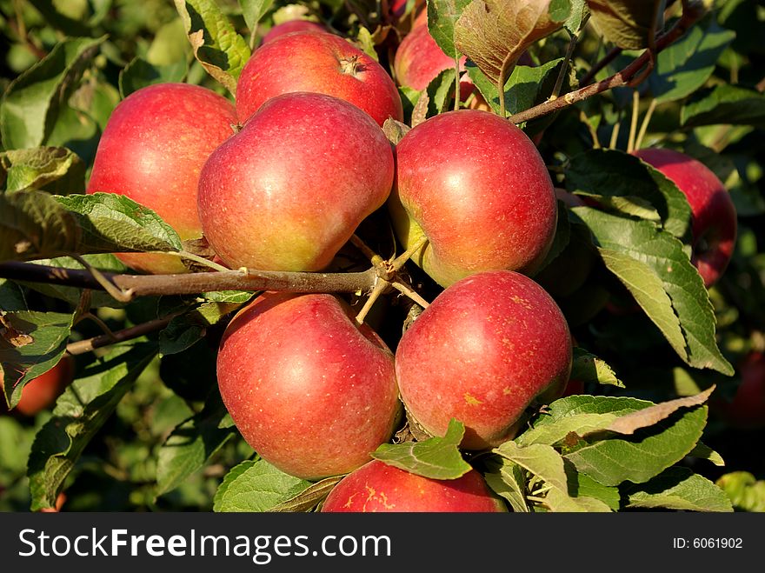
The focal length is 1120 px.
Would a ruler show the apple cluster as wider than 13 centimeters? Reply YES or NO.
YES
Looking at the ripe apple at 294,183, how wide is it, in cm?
7.3
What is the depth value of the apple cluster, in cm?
39.6
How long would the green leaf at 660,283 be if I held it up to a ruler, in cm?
9.7
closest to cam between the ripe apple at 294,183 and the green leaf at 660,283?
ripe apple
